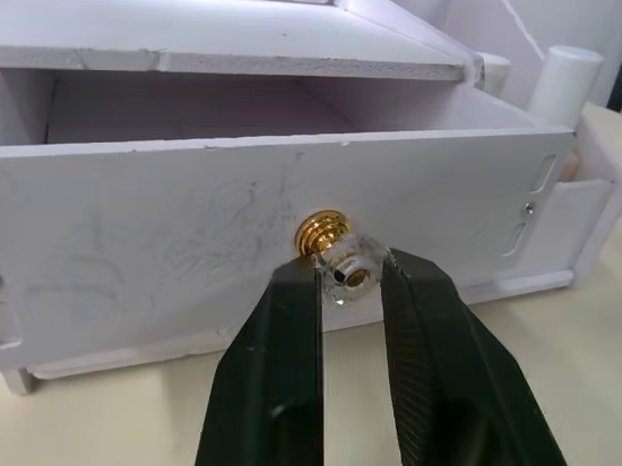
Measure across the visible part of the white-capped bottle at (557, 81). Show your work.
Actual size: about 2.3 cm
Edges: (540, 75), (588, 93)
Apparent size = sqrt((588 - 540)^2 + (93 - 75)^2) = 51 px
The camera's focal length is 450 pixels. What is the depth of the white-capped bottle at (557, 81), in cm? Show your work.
Distance from the camera = focal length * actual size / apparent size = 450 * 2.3 / 51 = 20.3 cm
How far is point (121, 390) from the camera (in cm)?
17.3
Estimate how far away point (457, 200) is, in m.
0.114
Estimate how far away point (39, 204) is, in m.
0.077
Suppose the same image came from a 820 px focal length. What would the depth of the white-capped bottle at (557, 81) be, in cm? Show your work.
Distance from the camera = focal length * actual size / apparent size = 820 * 2.3 / 51 = 37.0 cm
